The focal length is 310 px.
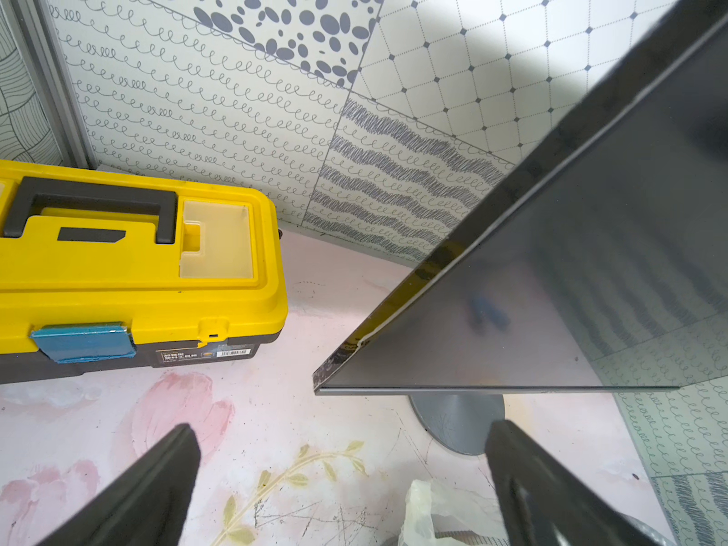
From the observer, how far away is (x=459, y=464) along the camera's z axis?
19.33 inches

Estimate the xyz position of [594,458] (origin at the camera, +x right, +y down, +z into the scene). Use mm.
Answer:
(423, 319, 604)

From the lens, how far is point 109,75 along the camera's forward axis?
40.9 centimetres

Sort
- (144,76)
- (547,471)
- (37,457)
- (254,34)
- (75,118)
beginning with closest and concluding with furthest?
(547,471), (37,457), (254,34), (144,76), (75,118)

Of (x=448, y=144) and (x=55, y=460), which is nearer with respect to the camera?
(x=55, y=460)

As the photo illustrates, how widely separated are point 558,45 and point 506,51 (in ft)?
0.20

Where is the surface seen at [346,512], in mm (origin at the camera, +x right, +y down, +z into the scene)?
(-24, 283, 394)

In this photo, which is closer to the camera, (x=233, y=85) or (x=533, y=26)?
(x=533, y=26)

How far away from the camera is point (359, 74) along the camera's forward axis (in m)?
0.42

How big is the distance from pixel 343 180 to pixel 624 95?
1.606 feet

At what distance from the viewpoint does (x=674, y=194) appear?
113 millimetres

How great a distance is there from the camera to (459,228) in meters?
0.13

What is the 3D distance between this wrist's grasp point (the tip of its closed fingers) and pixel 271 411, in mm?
364

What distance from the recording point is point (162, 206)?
30.8 centimetres

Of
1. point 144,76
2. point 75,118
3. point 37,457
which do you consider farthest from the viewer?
point 75,118

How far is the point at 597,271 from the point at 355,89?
0.39 metres

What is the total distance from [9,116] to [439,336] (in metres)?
0.58

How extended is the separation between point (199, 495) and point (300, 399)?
0.15 m

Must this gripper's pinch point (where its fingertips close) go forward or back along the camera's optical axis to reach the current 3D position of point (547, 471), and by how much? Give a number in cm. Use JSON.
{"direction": "back", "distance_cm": 2.0}

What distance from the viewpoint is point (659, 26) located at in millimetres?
79

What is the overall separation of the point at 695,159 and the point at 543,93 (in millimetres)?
422

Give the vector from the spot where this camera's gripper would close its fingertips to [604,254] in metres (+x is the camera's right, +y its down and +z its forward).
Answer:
(0.111, -0.056, 0.045)

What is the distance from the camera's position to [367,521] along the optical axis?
399mm

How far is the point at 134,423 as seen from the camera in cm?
34.7

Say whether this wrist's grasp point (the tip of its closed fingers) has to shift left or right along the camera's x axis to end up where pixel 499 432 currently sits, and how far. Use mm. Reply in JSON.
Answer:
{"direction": "right", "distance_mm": 46}

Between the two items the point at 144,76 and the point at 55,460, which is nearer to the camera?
the point at 55,460

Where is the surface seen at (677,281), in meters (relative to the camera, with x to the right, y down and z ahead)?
(0.169, 0.004, 0.178)
